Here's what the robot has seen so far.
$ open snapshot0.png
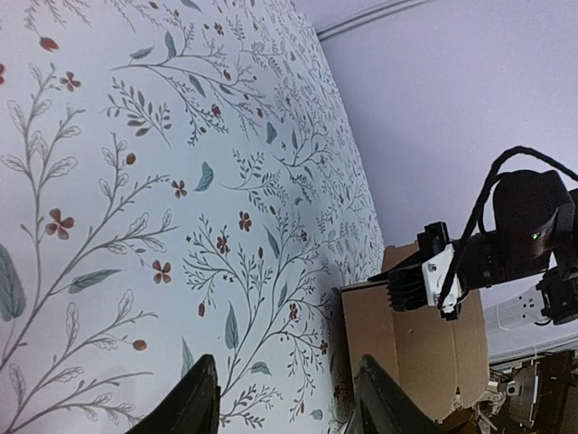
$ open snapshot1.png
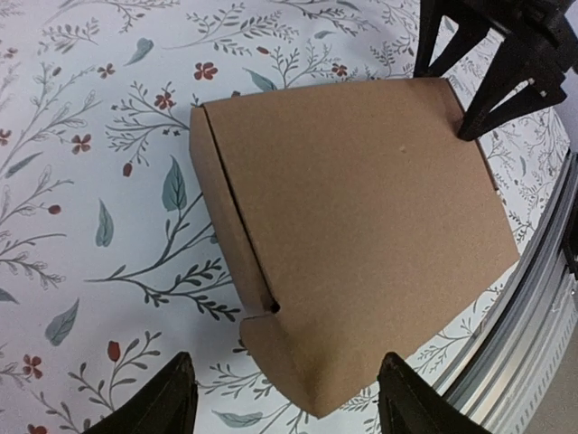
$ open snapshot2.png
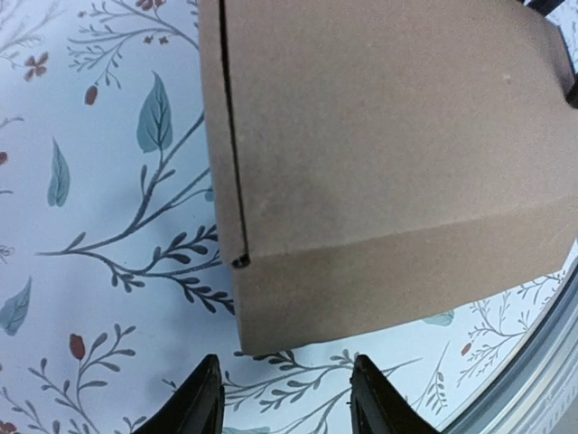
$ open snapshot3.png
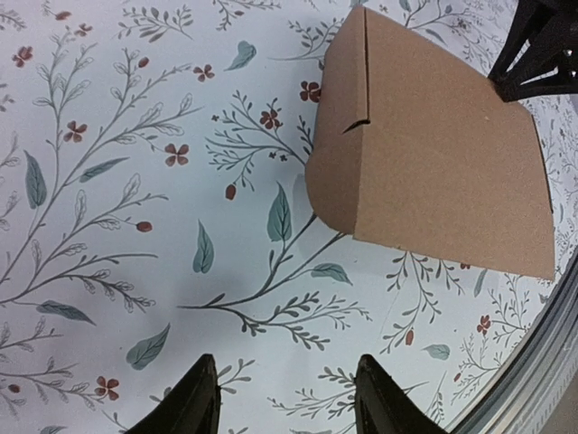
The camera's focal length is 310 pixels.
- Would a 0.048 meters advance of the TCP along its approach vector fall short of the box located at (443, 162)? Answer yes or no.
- Yes.
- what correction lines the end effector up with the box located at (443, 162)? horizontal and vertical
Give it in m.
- Shift 0.076 meters right and 0.051 meters up.
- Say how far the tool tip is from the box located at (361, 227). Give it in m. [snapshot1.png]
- The fingertips are 0.070 meters from the box located at (361, 227).
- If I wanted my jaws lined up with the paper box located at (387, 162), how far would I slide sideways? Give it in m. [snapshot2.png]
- Estimate: 0.023 meters right.
